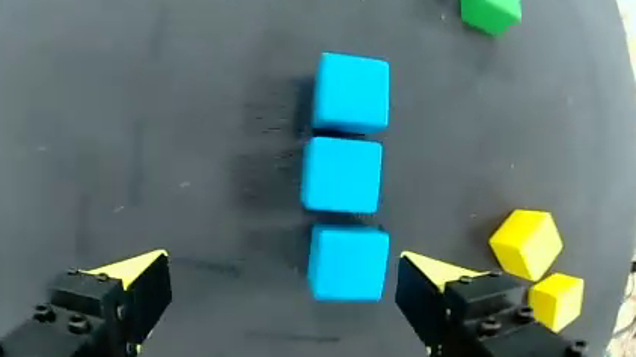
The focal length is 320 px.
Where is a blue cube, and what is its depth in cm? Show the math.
Position in the image: (344, 167)
Edges: (303, 172), (379, 179)
Size in the image = √((379 − 303)² + (179 − 172)²) = 76 px
Actual size ≈ 3.3 cm
Depth = focal length × actual size ÷ size in the image = 320 × 3.3 ÷ 76 = 13.9 cm
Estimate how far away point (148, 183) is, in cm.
15.5
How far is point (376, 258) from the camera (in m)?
0.126
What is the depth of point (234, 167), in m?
0.158
